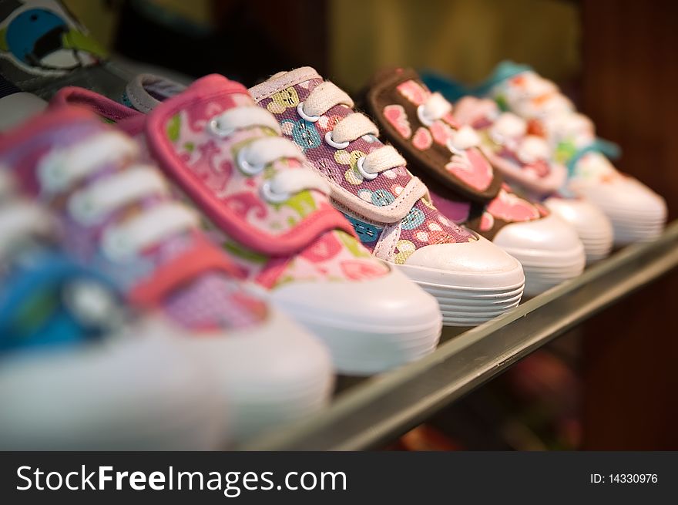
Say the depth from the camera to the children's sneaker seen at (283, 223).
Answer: 37.2cm
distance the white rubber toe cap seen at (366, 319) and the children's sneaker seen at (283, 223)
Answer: 4.4cm
